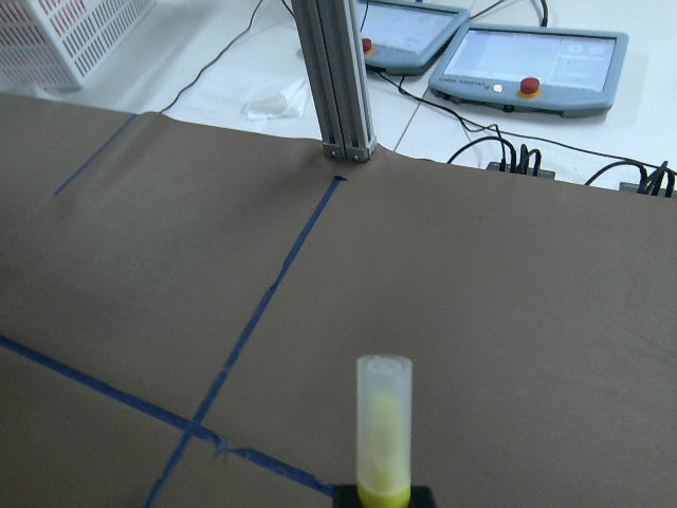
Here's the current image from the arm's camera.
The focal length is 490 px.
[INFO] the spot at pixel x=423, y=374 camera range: 0.444 m
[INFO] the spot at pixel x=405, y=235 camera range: 0.551 m
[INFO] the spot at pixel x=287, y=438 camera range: 0.426 m
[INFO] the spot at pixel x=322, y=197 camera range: 0.612 m
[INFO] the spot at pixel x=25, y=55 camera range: 1.031 m
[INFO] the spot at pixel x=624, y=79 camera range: 0.817 m
